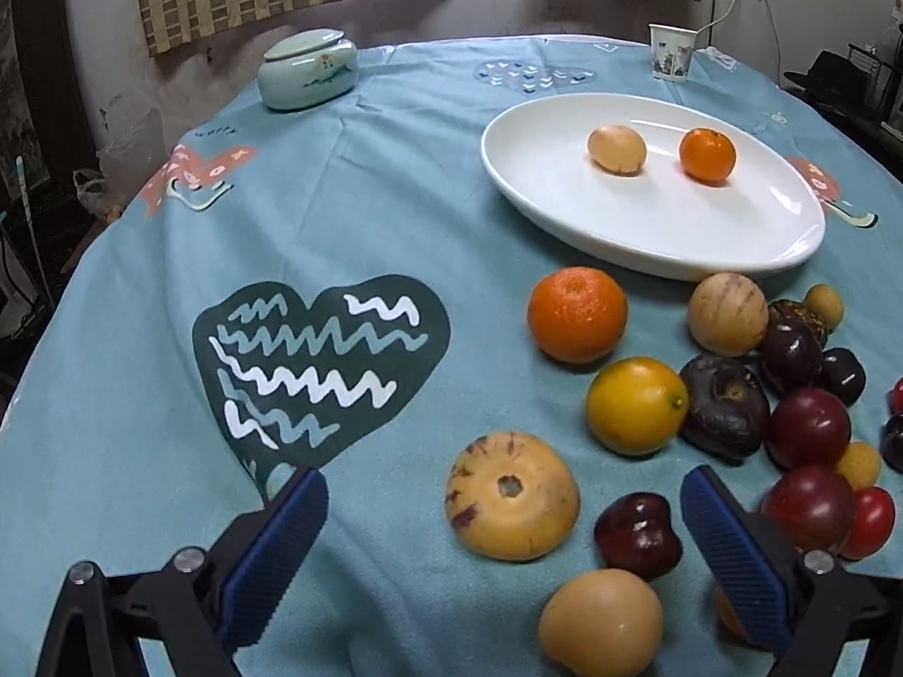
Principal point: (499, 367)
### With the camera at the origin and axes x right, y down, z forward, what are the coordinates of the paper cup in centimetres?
(24.0, -41.7, 48.8)

